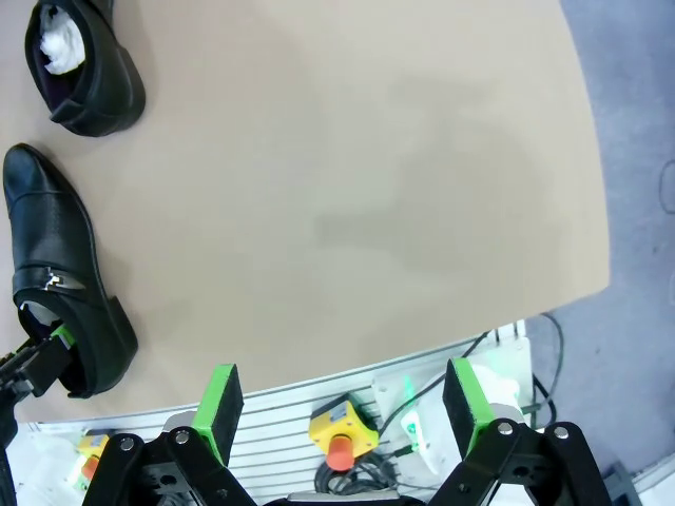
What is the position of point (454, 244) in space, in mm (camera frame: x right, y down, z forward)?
(107, -15, 340)

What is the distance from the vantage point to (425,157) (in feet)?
1.039

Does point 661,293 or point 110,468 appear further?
point 661,293

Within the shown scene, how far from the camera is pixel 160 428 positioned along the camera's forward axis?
0.592 metres

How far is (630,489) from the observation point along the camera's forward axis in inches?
53.64

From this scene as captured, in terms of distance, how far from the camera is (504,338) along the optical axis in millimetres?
516

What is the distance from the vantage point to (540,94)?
29.4 centimetres

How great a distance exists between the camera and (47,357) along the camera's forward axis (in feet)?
0.855

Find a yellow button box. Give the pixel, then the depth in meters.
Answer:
(340, 432), 0.505 meters

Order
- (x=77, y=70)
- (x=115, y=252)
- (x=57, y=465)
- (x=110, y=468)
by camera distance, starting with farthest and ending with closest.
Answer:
1. (x=57, y=465)
2. (x=115, y=252)
3. (x=77, y=70)
4. (x=110, y=468)

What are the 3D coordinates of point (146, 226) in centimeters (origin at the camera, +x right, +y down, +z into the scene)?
(-18.4, -3.4, 34.0)

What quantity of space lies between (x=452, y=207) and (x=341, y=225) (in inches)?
3.98

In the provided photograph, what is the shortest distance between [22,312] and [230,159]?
25.4cm

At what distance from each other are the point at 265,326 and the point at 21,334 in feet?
1.176

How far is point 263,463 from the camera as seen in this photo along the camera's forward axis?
60.8cm

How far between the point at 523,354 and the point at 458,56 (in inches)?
16.71

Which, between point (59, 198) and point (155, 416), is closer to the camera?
point (59, 198)

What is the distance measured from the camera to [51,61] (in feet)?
0.776
